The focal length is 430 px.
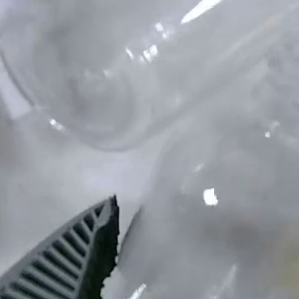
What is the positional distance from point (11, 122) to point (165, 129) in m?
0.056

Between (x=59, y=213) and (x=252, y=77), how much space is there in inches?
3.55

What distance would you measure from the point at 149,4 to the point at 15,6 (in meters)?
0.040

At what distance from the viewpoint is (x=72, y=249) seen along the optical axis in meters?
0.107

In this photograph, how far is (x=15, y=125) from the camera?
0.496 ft

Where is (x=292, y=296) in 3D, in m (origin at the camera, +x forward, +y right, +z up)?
(0.146, 0.048, -0.049)

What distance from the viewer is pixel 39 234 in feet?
0.576

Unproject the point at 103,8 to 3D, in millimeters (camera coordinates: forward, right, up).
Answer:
(120, -13, 39)

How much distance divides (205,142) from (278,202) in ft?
0.089

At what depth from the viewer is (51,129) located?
14.6 cm

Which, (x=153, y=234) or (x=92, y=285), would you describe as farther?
(x=153, y=234)

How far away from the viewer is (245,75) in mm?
117

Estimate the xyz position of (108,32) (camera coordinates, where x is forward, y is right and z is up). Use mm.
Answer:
(123, -12, 33)

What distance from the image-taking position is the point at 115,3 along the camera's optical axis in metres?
0.118

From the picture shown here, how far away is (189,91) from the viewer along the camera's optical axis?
4.85 inches

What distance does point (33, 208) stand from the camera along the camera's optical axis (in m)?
0.169

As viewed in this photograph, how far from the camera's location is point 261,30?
0.359 feet

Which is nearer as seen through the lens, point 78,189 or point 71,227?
point 71,227

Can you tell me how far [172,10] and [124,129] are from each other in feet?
0.131

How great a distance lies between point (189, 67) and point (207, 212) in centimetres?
4.6
